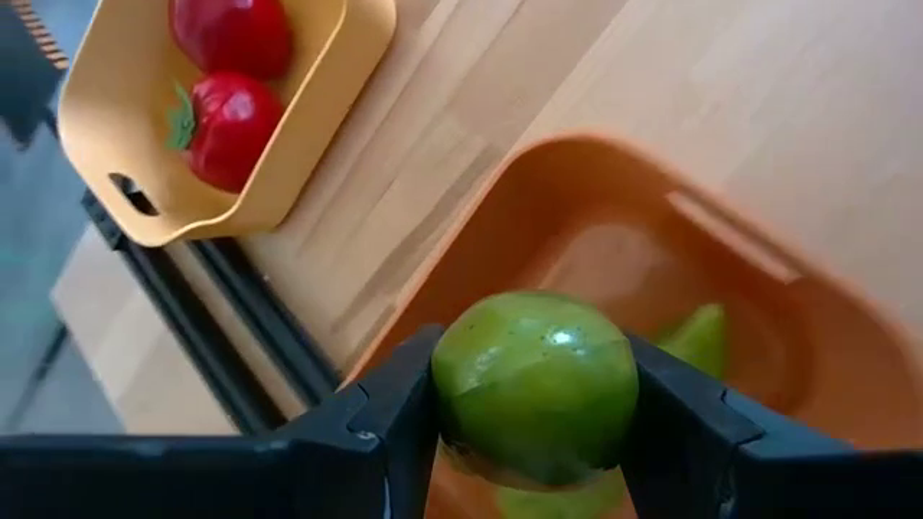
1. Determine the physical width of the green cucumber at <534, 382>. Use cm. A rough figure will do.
4 cm.
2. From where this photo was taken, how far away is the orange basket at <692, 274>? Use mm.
213 mm.
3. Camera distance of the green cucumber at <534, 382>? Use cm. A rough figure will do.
8 cm.
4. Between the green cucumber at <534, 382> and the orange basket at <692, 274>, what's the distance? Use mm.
167 mm.
